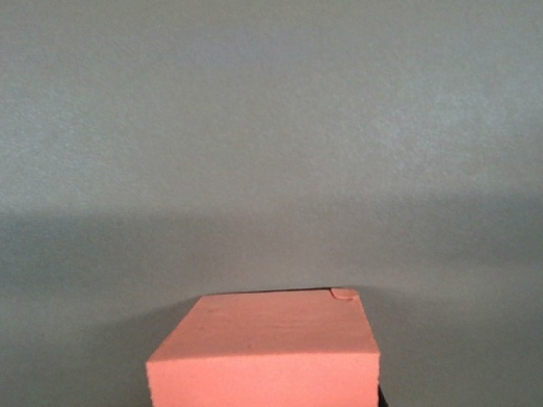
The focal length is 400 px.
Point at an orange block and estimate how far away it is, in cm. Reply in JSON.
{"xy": [263, 380], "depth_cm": 10.5}
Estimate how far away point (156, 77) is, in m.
0.15
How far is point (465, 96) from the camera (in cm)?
16.1
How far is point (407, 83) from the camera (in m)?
0.16
